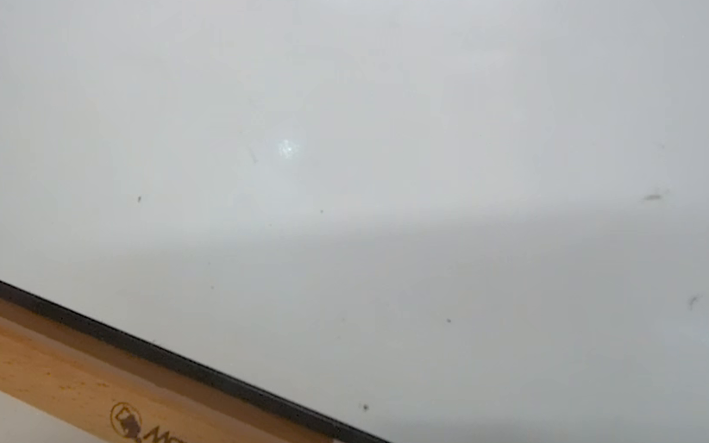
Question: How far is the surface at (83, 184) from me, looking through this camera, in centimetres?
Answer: It's 17 centimetres away.

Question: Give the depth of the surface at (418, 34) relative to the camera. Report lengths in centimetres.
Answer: 15 centimetres or so.

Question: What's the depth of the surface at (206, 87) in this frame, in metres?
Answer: It's 0.16 metres away.

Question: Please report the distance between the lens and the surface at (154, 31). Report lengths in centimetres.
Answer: The camera is 16 centimetres from the surface at (154, 31).

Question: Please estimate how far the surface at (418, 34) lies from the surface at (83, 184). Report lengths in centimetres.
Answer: Straight line: 11 centimetres.

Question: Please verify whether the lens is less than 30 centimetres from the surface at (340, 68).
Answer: yes

